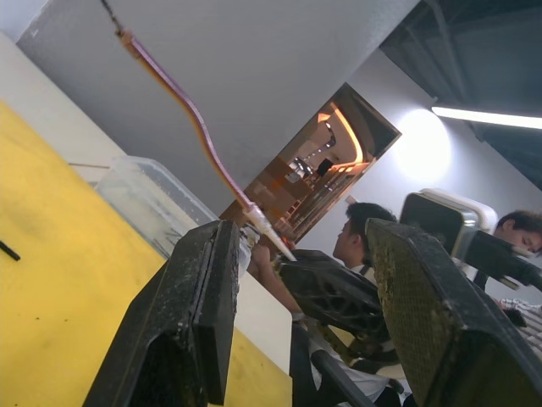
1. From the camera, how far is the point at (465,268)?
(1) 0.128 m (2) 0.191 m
(2)
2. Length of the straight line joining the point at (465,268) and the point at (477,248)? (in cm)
1.5 cm.
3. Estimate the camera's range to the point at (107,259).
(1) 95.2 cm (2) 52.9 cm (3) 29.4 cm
(3)
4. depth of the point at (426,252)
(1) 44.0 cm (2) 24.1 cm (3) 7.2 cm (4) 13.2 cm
(3)
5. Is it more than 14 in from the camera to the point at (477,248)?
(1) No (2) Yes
(1)
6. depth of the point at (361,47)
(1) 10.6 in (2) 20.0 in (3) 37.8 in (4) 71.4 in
(3)
